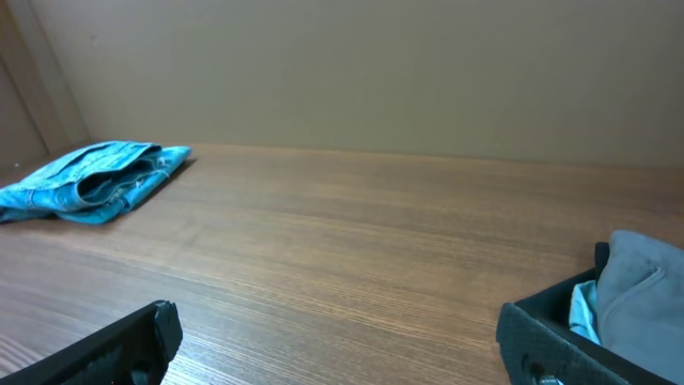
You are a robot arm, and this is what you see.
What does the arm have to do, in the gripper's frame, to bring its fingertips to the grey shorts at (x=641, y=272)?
0.245 metres to the right, 0.105 metres down, 0.157 metres forward.
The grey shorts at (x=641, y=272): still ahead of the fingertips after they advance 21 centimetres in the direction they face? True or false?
False.
